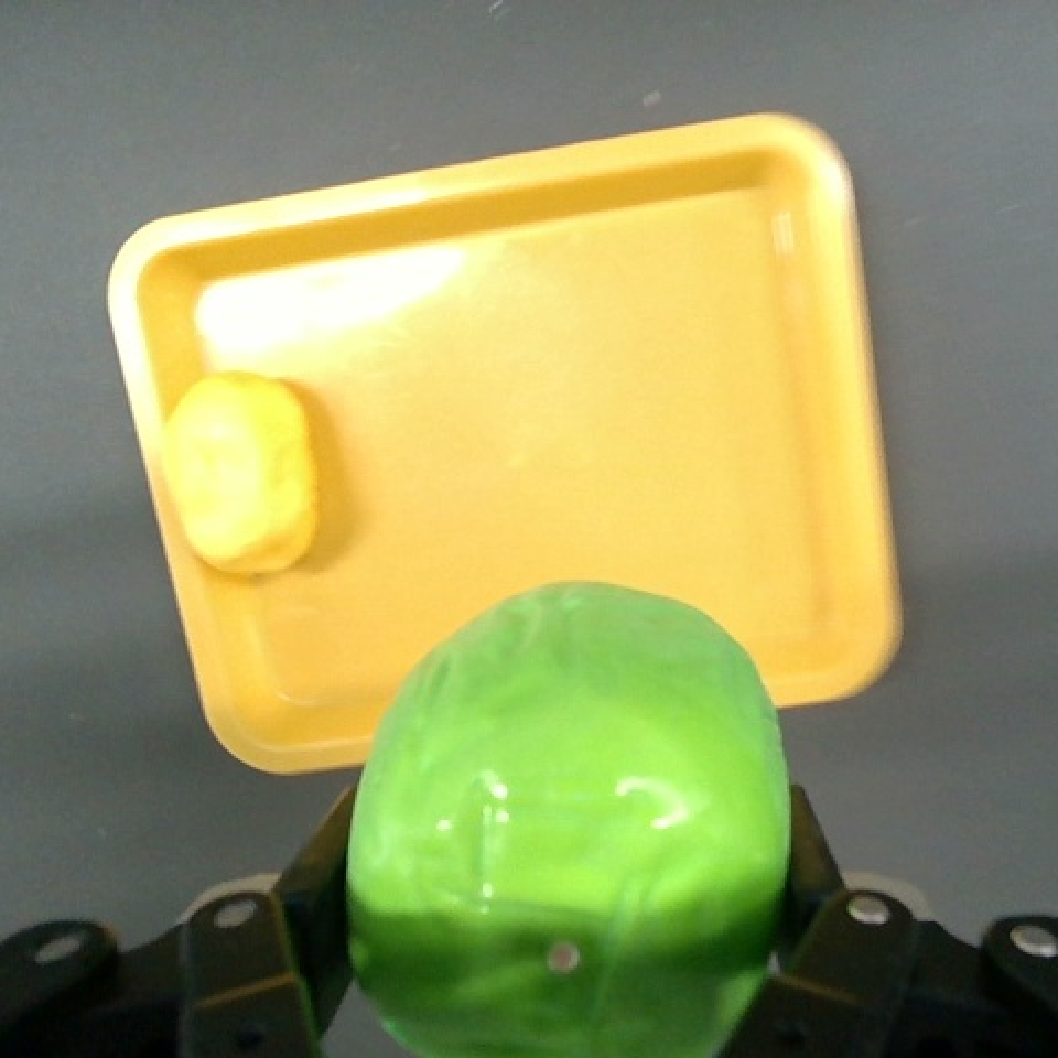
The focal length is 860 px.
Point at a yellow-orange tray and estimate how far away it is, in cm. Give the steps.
Location: (580, 362)
Edges: (155, 498), (873, 396)
Apparent size = sqrt((873 - 155)^2 + (498 - 396)^2) = 725 px
True size ≈ 32.9 cm
Distance = focal length * true size / apparent size = 860 * 32.9 / 725 = 39.0 cm
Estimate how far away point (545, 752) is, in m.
0.120
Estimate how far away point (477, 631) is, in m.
0.146
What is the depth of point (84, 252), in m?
0.400
